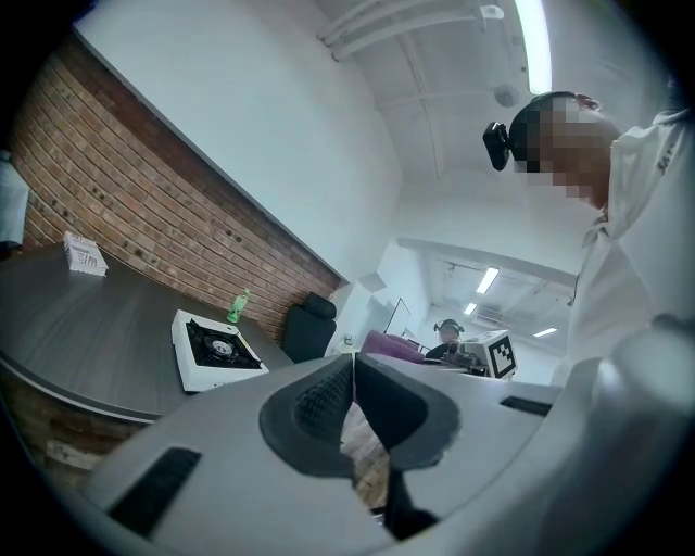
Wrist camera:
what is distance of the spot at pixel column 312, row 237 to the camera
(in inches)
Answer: 46.5 inches
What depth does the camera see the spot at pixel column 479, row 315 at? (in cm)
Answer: 488.5 centimetres
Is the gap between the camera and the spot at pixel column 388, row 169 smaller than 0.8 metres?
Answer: No
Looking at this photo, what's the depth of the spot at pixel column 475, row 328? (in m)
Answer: 4.851 metres
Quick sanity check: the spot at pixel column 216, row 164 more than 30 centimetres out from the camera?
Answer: Yes
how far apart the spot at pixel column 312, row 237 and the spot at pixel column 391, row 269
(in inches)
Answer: 41.9 inches
